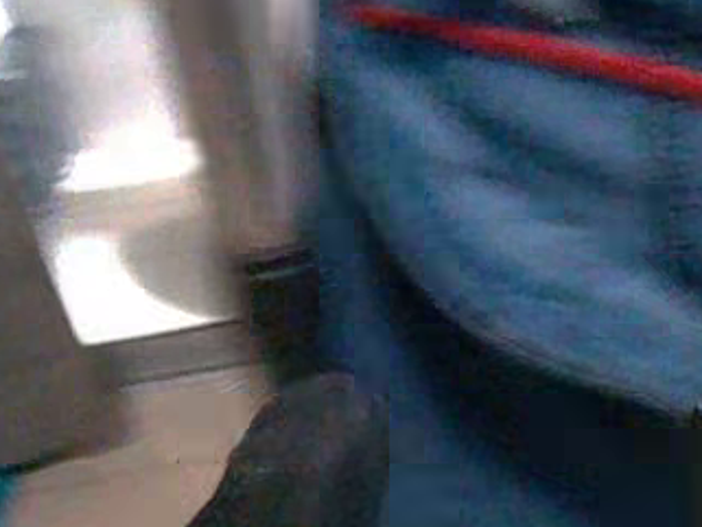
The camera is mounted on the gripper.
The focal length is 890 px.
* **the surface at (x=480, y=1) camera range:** 0.302 meters
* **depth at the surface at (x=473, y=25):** 0.304 meters
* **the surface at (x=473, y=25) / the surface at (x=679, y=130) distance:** 0.080 meters
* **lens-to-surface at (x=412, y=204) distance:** 0.272 meters
